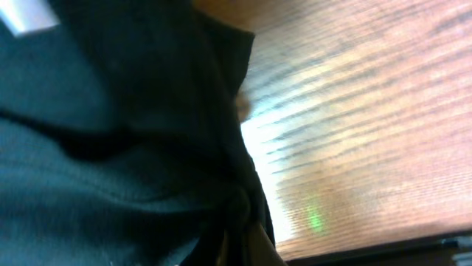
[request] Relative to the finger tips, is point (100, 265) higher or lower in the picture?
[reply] Lower
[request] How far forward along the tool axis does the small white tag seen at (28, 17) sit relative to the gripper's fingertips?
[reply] Around 38 mm
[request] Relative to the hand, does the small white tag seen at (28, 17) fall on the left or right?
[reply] Left
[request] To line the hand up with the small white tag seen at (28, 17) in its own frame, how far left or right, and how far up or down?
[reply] Left by 86 mm; up by 73 mm
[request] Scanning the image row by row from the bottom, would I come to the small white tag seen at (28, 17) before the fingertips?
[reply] No
